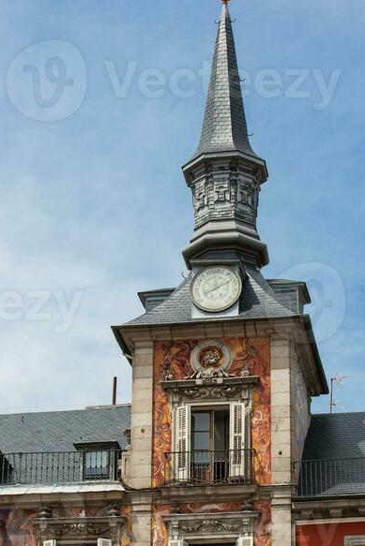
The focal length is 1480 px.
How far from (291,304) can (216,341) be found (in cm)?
337

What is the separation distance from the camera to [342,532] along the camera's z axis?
41.6 m

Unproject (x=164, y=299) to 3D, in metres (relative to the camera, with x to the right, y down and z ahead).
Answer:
(-0.57, 0.85, 47.59)

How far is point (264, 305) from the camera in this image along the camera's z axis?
45033 mm

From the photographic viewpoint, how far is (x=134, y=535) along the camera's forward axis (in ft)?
140

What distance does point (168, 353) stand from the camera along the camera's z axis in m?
44.8

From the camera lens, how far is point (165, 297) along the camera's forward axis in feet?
157

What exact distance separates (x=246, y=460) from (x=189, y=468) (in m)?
1.70

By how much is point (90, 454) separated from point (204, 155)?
11.1 metres

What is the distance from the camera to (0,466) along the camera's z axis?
45.4m

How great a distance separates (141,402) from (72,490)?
3.33 m

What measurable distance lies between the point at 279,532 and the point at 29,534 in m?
7.49

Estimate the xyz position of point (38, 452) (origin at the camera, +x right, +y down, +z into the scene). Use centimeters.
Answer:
(-453, 565, 4627)

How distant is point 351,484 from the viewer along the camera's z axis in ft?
141

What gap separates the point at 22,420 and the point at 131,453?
7.06 metres

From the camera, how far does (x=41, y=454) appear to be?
46.0 meters

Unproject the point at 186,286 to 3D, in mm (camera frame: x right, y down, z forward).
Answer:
(119, 416, 46678)

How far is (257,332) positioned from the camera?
145 feet
